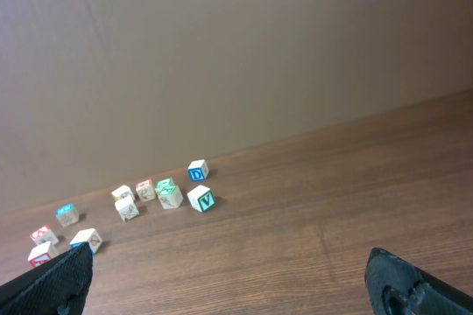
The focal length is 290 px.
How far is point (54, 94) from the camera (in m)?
0.575
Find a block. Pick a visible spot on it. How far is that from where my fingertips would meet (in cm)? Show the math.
Where the fingertips would meet: at (228, 261), depth ≈ 9.5 cm
Block: at (87, 235), depth ≈ 44.1 cm
Forward = object depth - fingertip depth = 44.1 - 9.5 = 34.6 cm
Right of the fingertips ≈ -22.2 cm
Down from the fingertips ≈ 8.8 cm
Straight-line distance = √(forward² + right² + down²) = √(34.6² + (-22.2)² + 8.8²) = 42.0 cm
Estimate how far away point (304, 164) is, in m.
0.498
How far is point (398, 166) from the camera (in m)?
0.412
